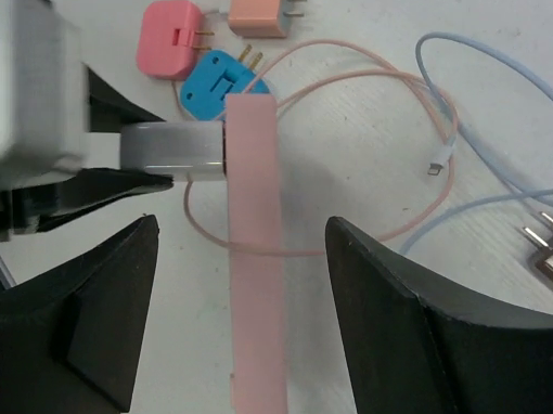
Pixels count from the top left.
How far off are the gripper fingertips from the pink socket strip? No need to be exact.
~4 inches
